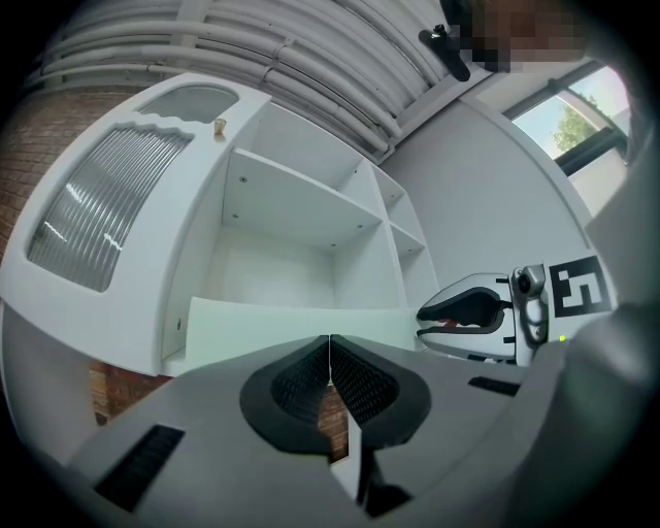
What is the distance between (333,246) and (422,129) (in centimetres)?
145.9

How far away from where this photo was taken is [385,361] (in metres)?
0.064

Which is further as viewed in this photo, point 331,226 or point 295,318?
point 331,226

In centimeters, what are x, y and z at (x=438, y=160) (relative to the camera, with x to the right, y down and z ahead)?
(80.5, -75.2, 88.7)

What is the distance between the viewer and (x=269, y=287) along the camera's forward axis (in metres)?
0.413

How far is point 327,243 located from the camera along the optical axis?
52.2cm

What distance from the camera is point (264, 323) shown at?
10.7cm

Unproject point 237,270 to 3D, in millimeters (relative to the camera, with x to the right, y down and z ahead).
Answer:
(-243, 23, 376)

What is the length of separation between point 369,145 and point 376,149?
6.4 cm

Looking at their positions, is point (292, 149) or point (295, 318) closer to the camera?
point (295, 318)

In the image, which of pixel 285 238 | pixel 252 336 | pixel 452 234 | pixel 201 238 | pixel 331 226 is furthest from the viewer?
pixel 452 234

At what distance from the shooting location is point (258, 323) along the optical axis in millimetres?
105

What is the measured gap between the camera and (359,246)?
47.2 centimetres

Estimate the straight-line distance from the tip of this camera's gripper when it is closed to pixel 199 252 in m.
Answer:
0.255

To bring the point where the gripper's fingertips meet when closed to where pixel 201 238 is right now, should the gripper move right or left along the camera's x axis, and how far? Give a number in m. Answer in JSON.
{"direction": "left", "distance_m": 0.215}

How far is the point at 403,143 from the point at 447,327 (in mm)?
1655

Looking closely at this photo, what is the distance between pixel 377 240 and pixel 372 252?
0.035 metres

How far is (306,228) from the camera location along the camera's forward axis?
43.6 centimetres

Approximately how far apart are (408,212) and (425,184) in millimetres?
561

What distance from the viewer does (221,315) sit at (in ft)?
0.319

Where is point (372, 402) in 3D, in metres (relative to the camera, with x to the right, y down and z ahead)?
(0.022, 0.072, 0.062)

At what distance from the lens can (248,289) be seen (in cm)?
37.6

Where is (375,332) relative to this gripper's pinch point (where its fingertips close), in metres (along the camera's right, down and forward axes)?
(0.038, 0.018, 0.035)

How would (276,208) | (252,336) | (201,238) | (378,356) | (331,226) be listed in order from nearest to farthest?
(378,356) < (252,336) < (201,238) < (276,208) < (331,226)

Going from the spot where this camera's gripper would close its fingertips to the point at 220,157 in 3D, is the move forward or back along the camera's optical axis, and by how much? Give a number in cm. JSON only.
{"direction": "forward", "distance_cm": 6.1}

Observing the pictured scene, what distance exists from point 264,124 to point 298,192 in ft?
1.147

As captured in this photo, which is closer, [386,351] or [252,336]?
[386,351]
